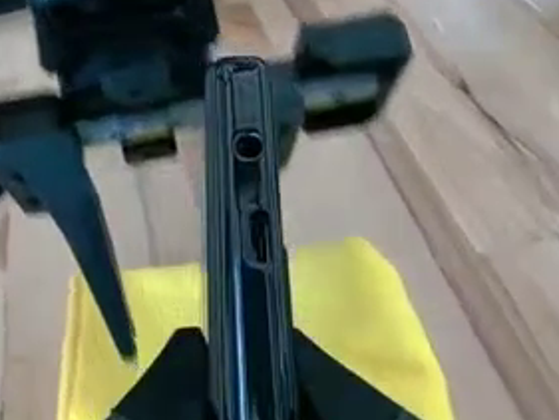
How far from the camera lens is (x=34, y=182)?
20.2 centimetres

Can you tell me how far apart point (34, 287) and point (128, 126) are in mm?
127

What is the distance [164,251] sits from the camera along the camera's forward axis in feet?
1.049

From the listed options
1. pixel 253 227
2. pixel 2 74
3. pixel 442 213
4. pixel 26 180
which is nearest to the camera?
pixel 253 227

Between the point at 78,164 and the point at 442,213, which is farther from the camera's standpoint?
the point at 442,213

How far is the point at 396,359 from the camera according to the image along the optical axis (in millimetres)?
252

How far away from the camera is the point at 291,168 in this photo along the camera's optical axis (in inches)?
14.23

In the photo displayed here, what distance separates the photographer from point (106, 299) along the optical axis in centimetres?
20.4

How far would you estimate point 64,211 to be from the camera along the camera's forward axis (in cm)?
20.3

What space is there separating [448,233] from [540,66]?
0.515 feet

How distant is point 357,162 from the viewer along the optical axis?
363mm

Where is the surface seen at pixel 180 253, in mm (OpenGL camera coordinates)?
(-50, -22, -318)

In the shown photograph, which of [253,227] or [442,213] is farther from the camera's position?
[442,213]

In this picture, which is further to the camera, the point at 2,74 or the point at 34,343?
the point at 2,74

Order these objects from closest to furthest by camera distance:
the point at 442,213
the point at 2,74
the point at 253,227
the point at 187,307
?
the point at 253,227 < the point at 187,307 < the point at 442,213 < the point at 2,74

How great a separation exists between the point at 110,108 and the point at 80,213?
0.039 meters

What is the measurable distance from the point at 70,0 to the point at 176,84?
53 millimetres

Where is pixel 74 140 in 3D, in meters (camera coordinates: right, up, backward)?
(-0.069, 0.023, -0.211)

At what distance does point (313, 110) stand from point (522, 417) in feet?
0.455

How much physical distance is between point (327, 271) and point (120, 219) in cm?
12.0

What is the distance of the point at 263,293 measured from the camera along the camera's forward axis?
8.6cm

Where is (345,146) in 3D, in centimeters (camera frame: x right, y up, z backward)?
(3.5, 3.5, -37.3)

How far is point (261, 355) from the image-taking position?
0.081 metres
